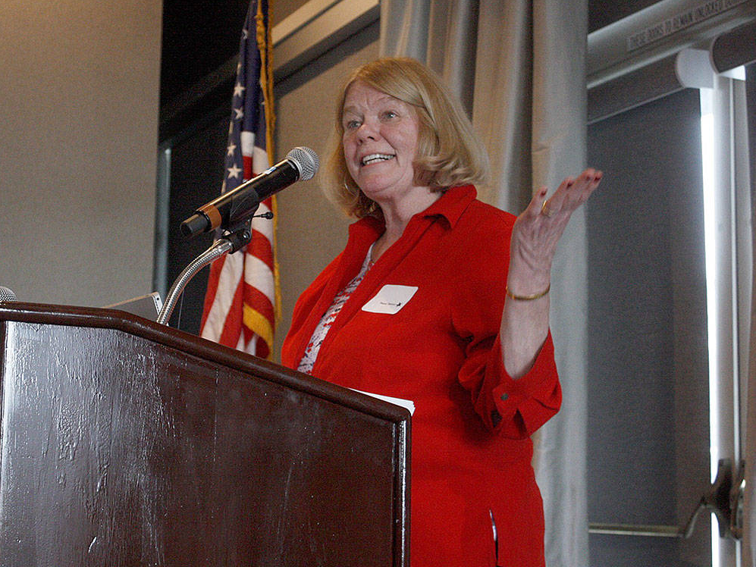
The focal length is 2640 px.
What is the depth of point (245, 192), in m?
4.069
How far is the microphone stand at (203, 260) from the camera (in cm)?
406.6
